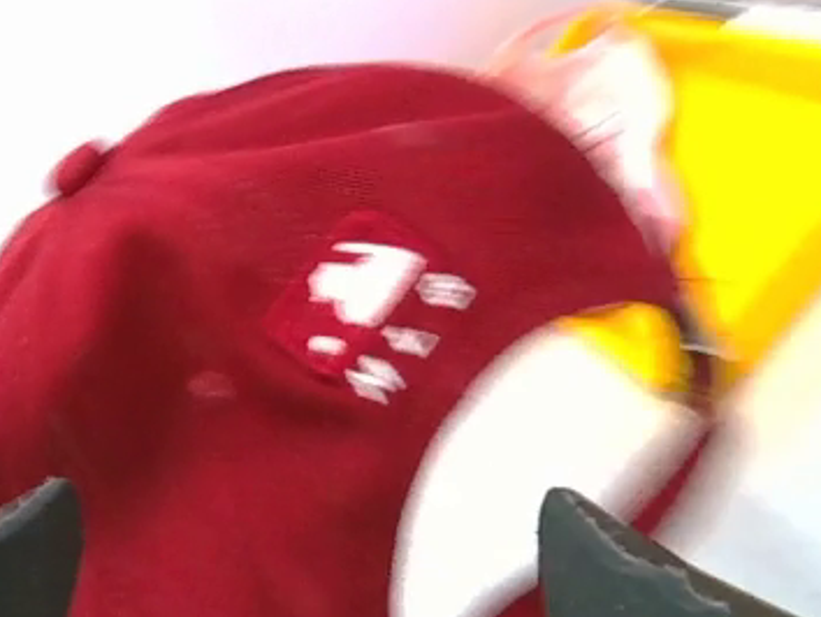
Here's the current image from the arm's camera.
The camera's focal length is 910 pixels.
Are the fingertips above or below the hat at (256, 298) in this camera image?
Below
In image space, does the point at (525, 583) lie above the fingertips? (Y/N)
N
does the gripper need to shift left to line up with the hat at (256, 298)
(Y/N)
Y
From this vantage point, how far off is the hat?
Around 182 mm
